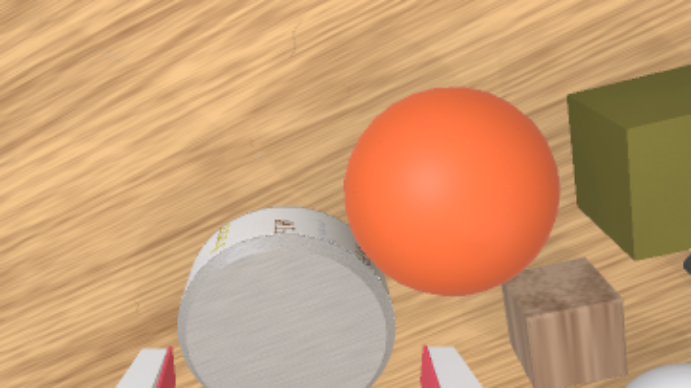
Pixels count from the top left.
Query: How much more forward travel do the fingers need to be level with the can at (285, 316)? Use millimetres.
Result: 61 millimetres ahead.
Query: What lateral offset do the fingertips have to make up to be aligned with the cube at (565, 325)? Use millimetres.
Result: Around 101 millimetres to the right.
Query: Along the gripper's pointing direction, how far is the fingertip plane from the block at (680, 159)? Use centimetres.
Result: 4.8 centimetres more.
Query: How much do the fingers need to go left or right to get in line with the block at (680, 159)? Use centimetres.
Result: From here, 12.1 centimetres to the right.
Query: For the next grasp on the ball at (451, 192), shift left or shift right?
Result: From what I can see, right.
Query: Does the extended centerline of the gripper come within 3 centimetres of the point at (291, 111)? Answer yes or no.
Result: No
